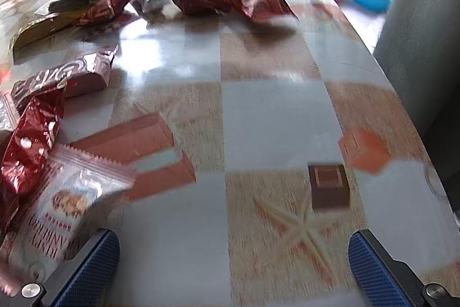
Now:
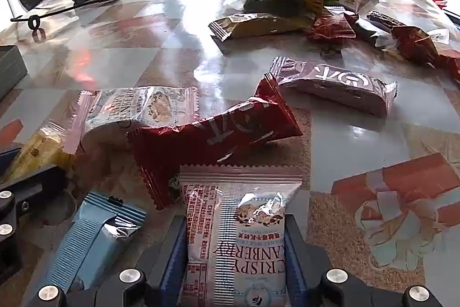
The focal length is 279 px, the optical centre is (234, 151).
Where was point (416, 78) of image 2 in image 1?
[181, 32]
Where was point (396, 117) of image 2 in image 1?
[117, 85]
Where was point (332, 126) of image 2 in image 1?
hidden
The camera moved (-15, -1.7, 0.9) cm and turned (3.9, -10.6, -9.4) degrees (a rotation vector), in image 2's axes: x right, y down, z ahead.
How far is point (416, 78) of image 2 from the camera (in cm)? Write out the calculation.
Same point in image 1: (181, 32)
Lens distortion: too large to triangulate
Depth by eye ≈ 20.3 cm
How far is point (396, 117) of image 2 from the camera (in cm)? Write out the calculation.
Same point in image 1: (117, 85)
Lens distortion: too large to triangulate
Depth by eye ≈ 17.2 cm
